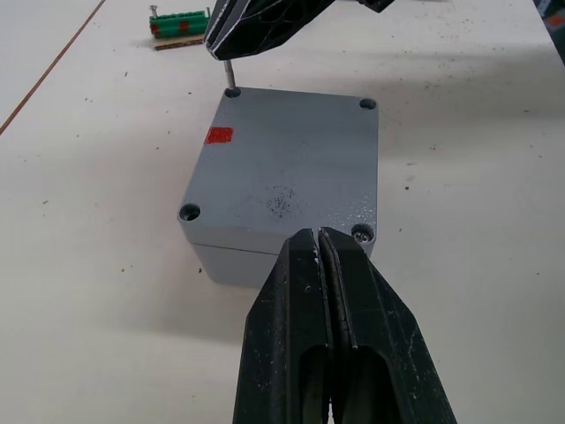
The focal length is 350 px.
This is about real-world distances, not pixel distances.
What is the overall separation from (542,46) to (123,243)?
348 mm

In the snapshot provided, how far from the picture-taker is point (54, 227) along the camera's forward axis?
0.194 metres

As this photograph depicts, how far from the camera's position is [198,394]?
0.147 m

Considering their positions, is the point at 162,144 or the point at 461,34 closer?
the point at 162,144

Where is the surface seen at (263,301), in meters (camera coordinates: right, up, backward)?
(-0.004, -0.018, -0.069)

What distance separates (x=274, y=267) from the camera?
0.254ft

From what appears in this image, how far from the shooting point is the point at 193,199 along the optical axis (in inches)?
4.98

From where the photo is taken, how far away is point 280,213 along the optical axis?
4.86 inches

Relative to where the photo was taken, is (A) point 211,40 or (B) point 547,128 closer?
(A) point 211,40

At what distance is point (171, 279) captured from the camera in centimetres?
17.5

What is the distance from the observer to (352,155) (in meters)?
0.134

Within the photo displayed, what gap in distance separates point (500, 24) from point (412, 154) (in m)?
0.187

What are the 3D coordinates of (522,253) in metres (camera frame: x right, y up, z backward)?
(0.125, -0.021, -0.179)

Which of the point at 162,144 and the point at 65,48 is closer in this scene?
the point at 162,144

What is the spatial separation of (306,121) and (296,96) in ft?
0.054

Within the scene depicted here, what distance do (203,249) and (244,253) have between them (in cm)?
1.6

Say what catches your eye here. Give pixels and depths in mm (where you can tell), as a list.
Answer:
- grey box (234, 266): 145 mm
- green screw strip (182, 23): 269 mm
- lid (282, 169): 134 mm
- thin metal screw (229, 75)

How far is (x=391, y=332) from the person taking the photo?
0.061 meters
